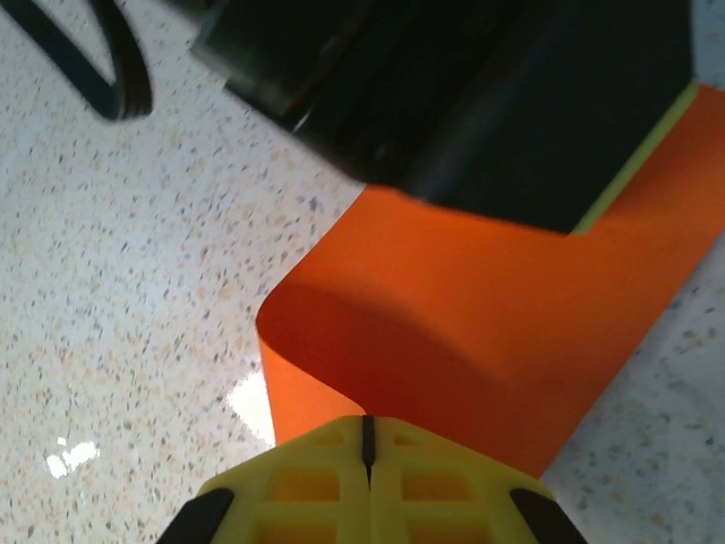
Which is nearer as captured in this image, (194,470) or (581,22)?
(581,22)

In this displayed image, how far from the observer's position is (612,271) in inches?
4.69

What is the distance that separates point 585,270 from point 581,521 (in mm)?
66

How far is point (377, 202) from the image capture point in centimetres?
15.1

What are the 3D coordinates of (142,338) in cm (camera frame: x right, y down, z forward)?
(-9.3, 2.6, 18.6)

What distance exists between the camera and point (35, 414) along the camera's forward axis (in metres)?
0.205

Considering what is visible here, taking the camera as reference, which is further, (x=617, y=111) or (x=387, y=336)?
(x=387, y=336)

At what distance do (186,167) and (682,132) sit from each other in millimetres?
177

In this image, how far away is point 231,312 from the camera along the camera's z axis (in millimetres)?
169

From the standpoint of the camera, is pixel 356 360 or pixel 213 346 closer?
pixel 356 360

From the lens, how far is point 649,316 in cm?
11.5

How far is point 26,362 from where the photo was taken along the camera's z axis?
21.3cm

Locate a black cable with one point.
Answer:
[134,82]

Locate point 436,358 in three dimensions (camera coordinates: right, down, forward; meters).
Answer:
(0.022, 0.024, 0.132)

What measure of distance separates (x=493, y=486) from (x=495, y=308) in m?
0.073

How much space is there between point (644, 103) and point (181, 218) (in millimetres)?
167

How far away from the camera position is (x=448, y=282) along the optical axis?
13.6 cm

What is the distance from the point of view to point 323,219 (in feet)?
0.521
